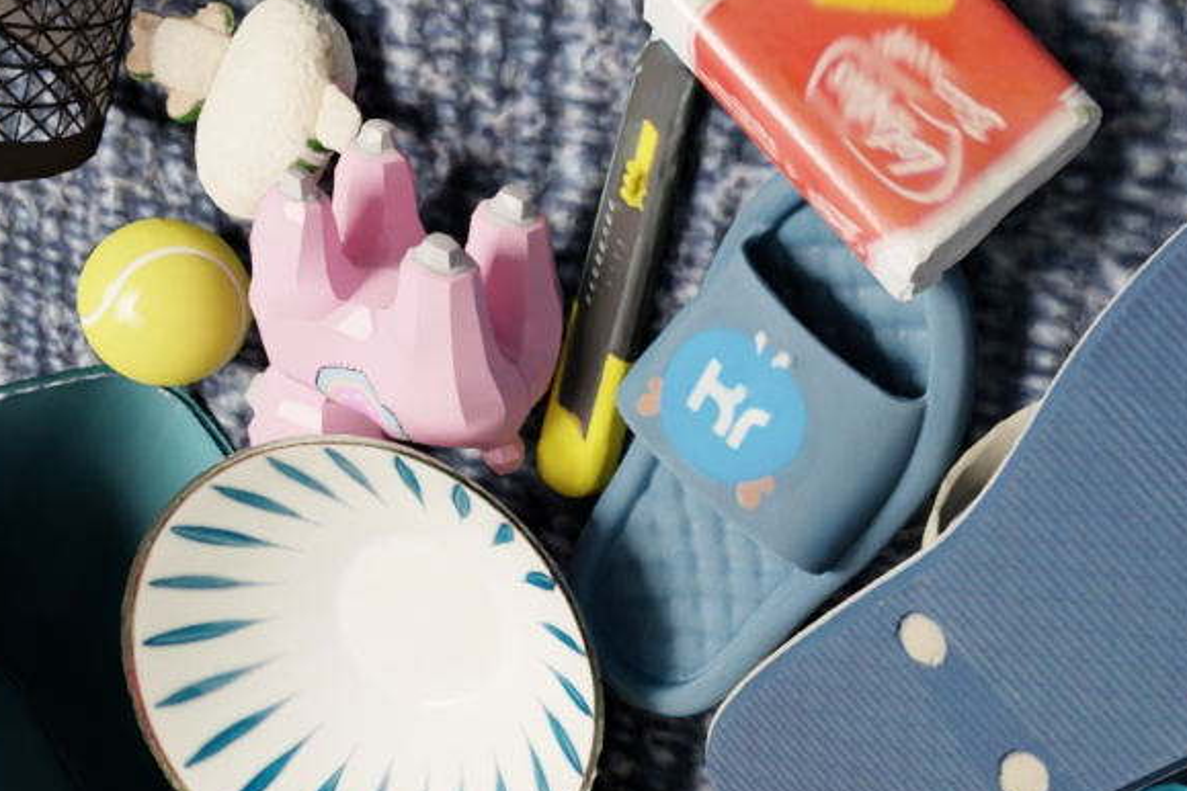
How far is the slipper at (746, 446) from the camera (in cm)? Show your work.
Edges: (955, 273), (652, 714)
Actual size parallel to the image plane ≈ 17.0 cm
Apparent size = sqrt((955 - 652)^2 + (714 - 273)^2) = 535 px
Focal length ≈ 1880 px
Depth = focal length * actual size / apparent size = 1880 * 17.0 / 535 = 59.7 cm
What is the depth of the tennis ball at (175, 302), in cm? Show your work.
Edges: (76, 305), (249, 305)
Actual size parallel to the image plane ≈ 6.7 cm
Apparent size = 249 - 76 = 173 px
Depth = focal length * actual size / apparent size = 1880 * 6.7 / 173 = 72.8 cm
